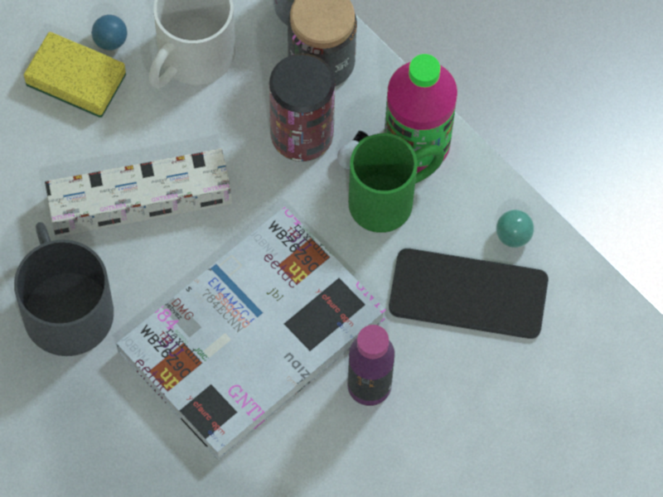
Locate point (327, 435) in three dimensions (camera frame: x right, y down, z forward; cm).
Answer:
(-0.4, 18.4, 235.4)

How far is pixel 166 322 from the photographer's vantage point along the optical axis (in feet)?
7.78

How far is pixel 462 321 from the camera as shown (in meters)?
2.39

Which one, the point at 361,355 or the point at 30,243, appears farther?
the point at 30,243

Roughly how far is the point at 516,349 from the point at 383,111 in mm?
297

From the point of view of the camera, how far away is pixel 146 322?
2370mm

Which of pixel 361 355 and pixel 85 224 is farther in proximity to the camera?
pixel 85 224

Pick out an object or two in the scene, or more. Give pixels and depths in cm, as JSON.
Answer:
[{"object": "can", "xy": [302, 107], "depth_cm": 235.9}, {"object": "bottle", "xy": [422, 105], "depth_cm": 234.9}]

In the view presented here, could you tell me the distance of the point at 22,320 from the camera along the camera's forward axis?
2.38m

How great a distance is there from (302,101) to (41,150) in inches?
11.71

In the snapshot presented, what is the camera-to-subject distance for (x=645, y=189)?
135.85 inches

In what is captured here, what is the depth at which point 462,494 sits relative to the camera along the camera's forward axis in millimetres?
2332

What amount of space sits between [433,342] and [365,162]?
0.20 metres

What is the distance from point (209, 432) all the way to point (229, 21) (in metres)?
0.42

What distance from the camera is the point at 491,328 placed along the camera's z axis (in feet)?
7.85

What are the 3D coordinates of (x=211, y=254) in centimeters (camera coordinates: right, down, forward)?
(-12.2, 0.6, 242.8)

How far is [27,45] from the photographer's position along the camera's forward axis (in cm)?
251.9
